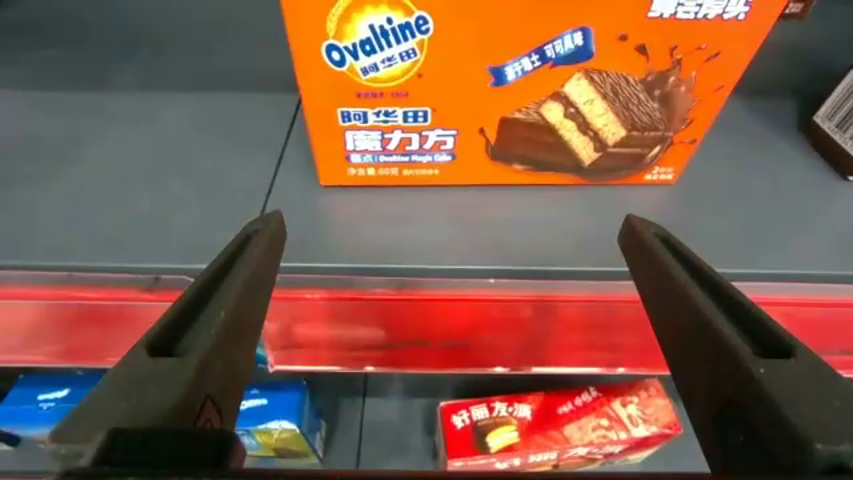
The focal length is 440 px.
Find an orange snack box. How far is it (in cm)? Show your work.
Pixel: (520, 88)
Edge pixels: (300, 93), (729, 93)
Apparent size = 729 − 300 = 429 px
Real size ≈ 18.1 cm
Depth = focal length × real size / apparent size = 440 × 18.1 / 429 = 18.6 cm
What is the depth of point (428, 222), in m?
0.209
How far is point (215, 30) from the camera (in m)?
0.315
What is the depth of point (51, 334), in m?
0.199
